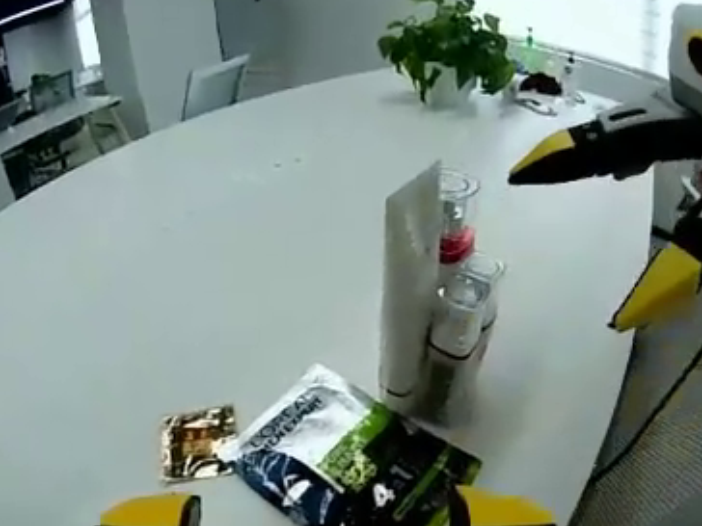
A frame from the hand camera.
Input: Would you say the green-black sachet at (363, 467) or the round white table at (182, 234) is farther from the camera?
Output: The round white table
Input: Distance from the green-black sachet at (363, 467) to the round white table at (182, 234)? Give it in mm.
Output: About 416 mm
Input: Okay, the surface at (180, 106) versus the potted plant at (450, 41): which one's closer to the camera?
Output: The potted plant at (450, 41)
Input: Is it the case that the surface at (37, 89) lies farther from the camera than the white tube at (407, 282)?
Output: Yes
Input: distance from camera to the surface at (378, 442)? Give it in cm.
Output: About 27.4 cm
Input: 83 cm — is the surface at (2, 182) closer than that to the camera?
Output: No
